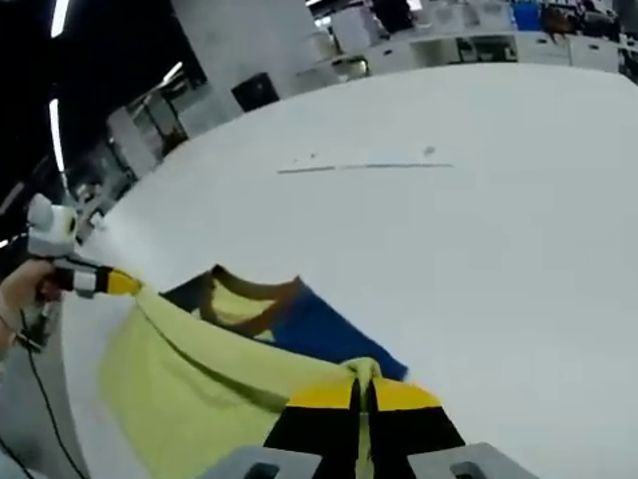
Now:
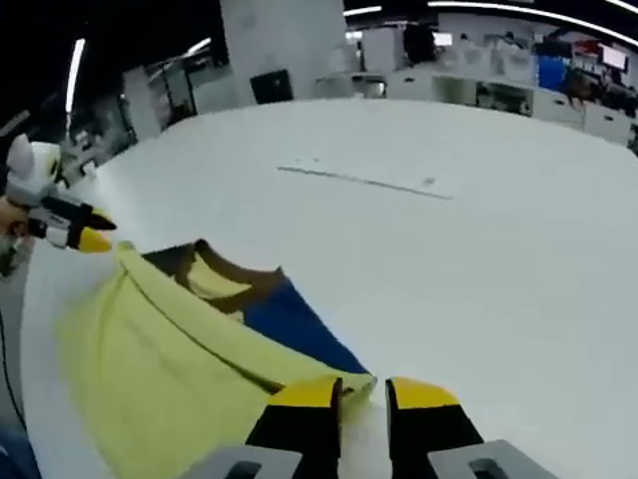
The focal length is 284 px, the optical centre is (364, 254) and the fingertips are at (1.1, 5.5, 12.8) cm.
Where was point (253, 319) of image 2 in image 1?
[281, 334]
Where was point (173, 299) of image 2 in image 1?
[195, 337]
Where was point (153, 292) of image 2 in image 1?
[175, 335]
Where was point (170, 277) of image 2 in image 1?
[192, 313]
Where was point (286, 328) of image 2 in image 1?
[316, 335]
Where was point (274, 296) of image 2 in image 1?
[298, 305]
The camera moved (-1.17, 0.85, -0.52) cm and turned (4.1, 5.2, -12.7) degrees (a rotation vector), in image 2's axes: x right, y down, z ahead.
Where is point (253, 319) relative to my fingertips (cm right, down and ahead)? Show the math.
Match in image 1: (281, 334)
Lens distortion: too large to triangulate
Depth ≈ 20.8 cm
Right of the camera ≈ -8.7 cm
Down from the camera ≈ 5.1 cm
From the fingertips = (right, down, depth) - fingertips = (-8.7, 5.1, 20.8) - (1.1, 5.5, 12.8) = (-9.8, -0.4, 8.0) cm
Between the fingers? no
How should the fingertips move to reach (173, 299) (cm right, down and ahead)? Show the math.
Match in image 1: (195, 337)
Lens distortion: too large to triangulate
Depth ≈ 22.9 cm
Right of the camera ≈ -18.6 cm
Down from the camera ≈ 4.3 cm
From the fingertips = (right, down, depth) - fingertips = (-18.6, 4.3, 22.9) - (1.1, 5.5, 12.8) = (-19.7, -1.2, 10.1) cm
Between the fingers? no
